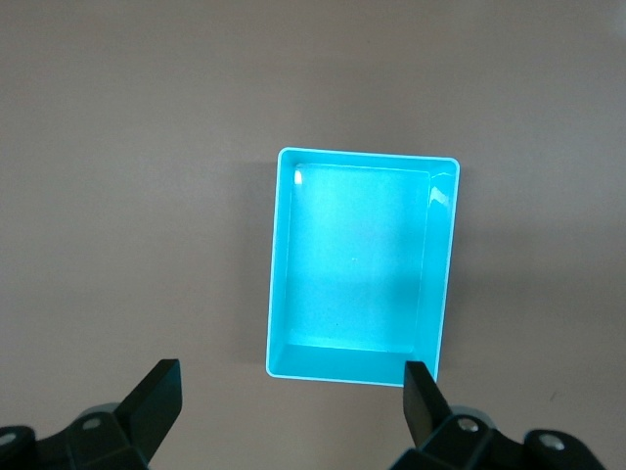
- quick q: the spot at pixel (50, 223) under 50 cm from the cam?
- nope
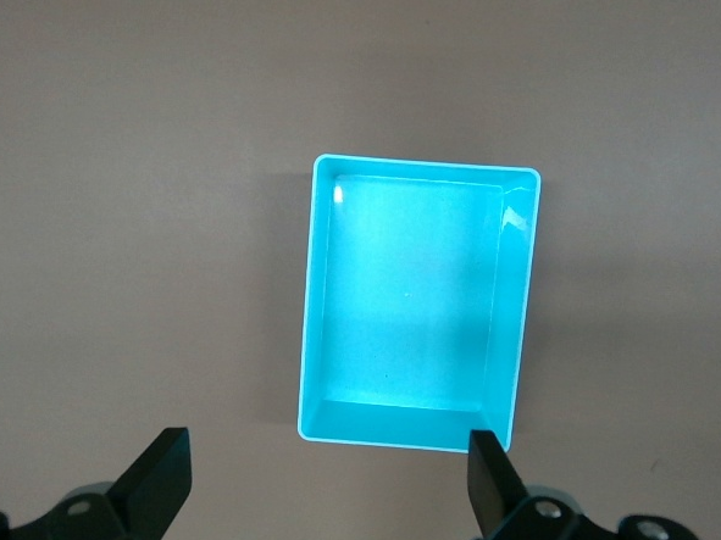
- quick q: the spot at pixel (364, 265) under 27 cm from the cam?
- nope
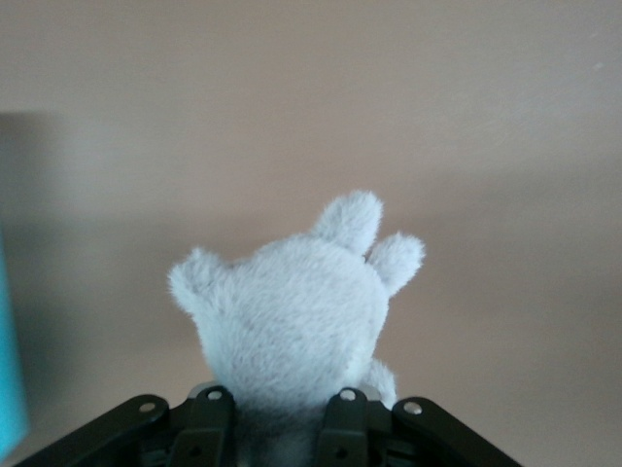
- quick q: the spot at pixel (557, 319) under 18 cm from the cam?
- nope
